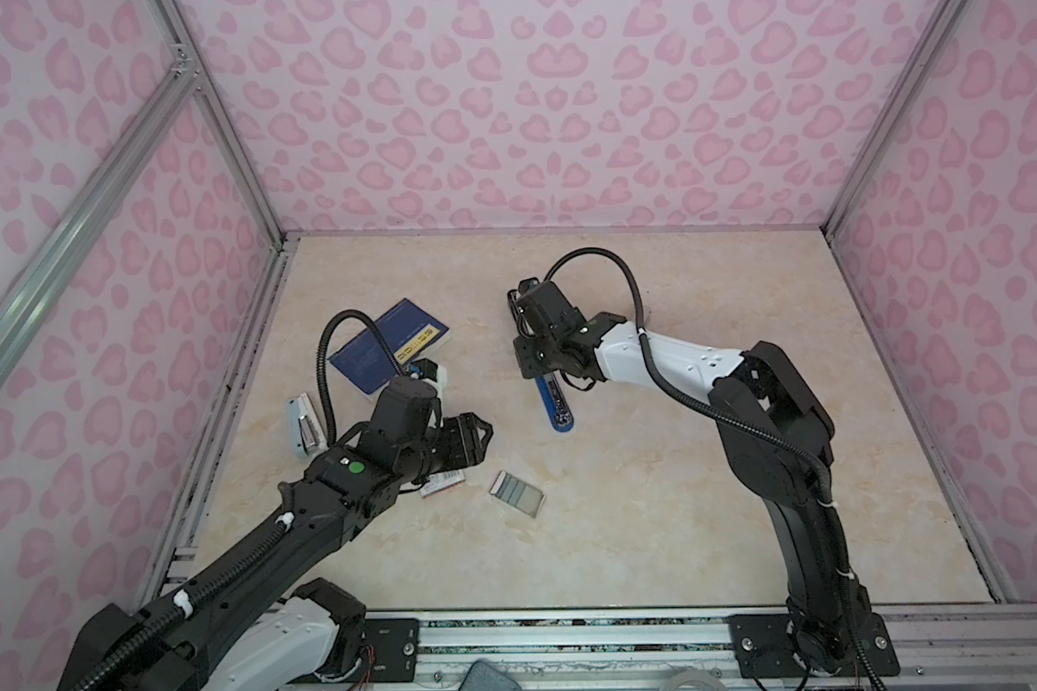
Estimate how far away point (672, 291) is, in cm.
113.6
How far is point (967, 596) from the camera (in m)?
0.797
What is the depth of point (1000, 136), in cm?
84.7
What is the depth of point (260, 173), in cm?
113.9
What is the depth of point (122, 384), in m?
0.819
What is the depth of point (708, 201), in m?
1.216
